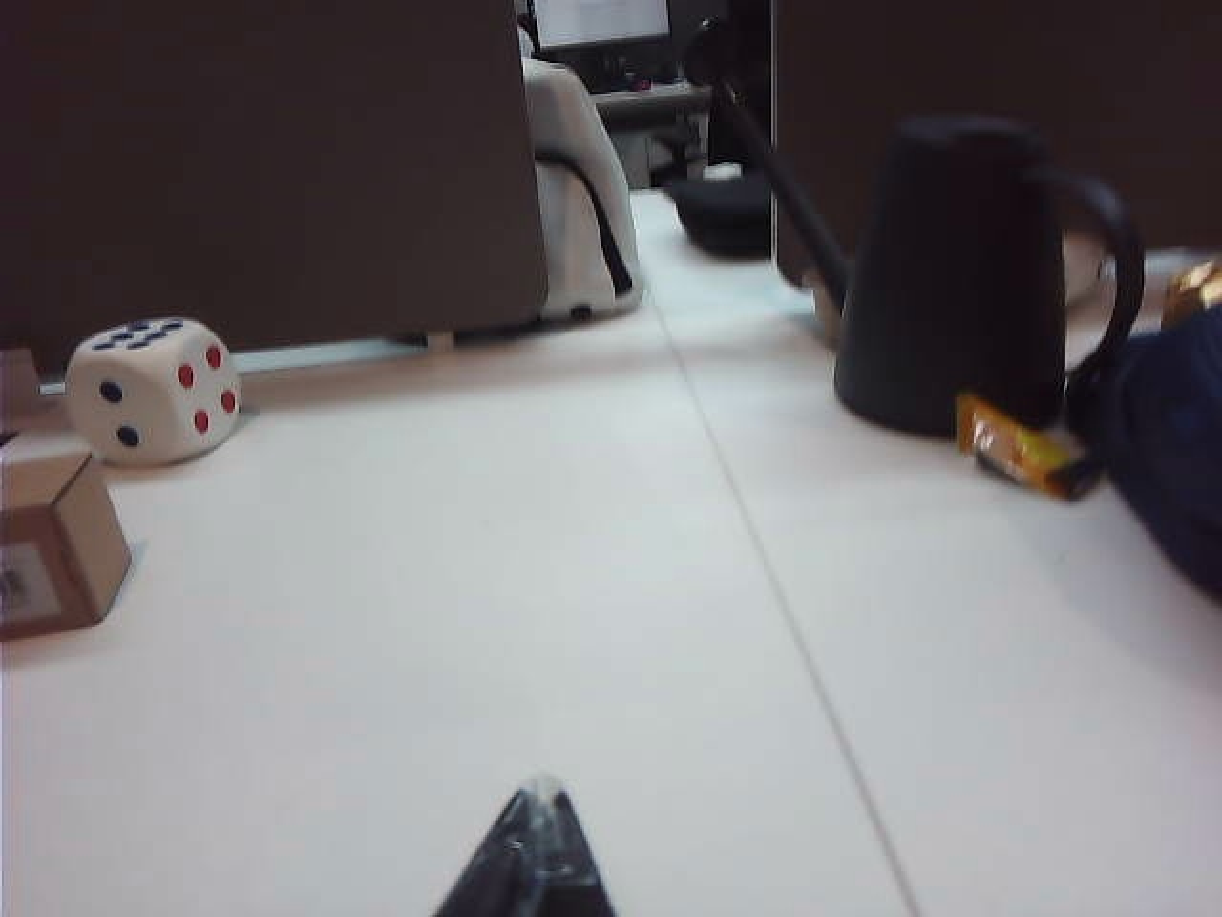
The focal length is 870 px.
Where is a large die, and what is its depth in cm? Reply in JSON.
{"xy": [155, 388], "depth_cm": 57.2}
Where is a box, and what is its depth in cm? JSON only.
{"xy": [58, 541], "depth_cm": 41.3}
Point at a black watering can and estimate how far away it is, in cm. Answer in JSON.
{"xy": [959, 274], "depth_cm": 51.3}
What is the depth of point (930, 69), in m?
0.685
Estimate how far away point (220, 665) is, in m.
0.396
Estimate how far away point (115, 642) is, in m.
0.417
